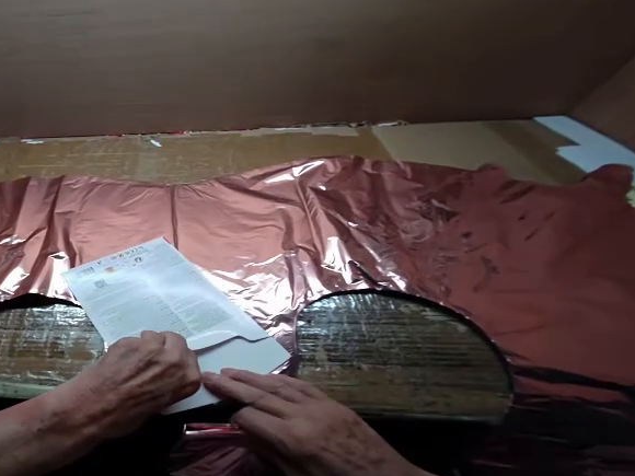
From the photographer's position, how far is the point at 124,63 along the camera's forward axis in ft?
1.67

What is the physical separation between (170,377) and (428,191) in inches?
18.22

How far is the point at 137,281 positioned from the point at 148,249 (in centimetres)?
5.9

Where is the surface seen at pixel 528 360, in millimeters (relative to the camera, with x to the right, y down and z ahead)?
(163, 141, 390)

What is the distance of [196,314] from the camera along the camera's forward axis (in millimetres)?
328

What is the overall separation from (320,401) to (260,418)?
50 mm

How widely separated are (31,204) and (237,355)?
1.248 feet

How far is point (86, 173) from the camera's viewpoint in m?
0.46

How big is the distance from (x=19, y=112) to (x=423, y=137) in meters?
0.66

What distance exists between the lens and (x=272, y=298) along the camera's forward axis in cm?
36.9

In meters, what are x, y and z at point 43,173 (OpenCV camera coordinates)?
(-0.397, -0.147, 0.445)

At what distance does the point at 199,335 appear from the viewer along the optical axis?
1.004 feet

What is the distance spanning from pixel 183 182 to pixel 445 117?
1.544 feet

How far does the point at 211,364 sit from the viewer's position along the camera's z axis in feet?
0.95

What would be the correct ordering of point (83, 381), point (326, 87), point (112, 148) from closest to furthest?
point (83, 381)
point (112, 148)
point (326, 87)

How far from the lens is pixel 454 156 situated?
65.4 cm

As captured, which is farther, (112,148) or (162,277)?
(112,148)

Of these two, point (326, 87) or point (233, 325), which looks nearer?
point (233, 325)

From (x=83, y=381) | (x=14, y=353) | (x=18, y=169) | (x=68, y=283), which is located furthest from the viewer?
(x=18, y=169)

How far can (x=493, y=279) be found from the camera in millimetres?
462

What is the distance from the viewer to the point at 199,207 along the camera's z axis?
0.46 metres

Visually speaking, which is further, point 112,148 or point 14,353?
point 112,148

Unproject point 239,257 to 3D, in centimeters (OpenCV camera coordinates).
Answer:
(-7.9, 2.7, 40.5)
